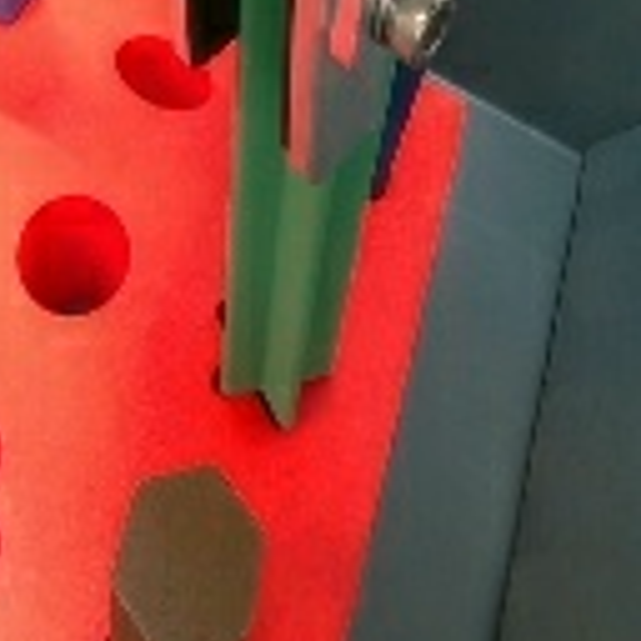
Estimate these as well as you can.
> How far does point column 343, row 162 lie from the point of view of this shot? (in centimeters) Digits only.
18.5
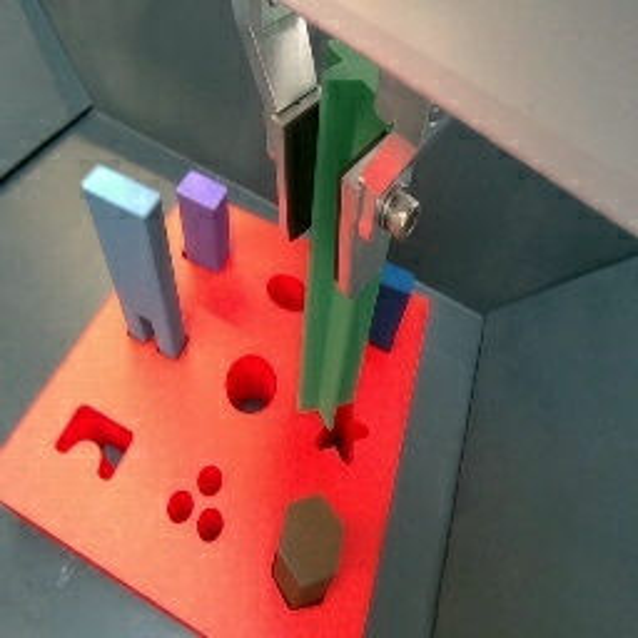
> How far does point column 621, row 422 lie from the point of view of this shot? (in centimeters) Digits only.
24.9
